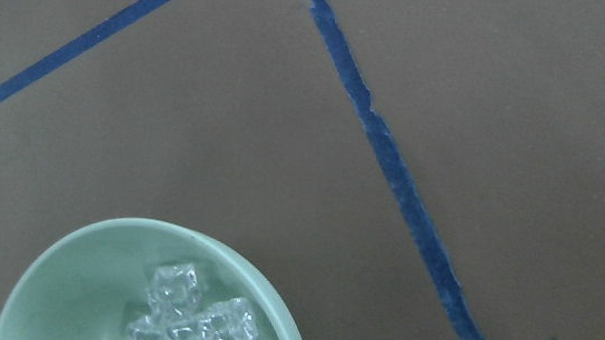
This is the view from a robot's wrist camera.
In the real world, how wide is the ice located at (172, 292)? Round it.
1 inch.
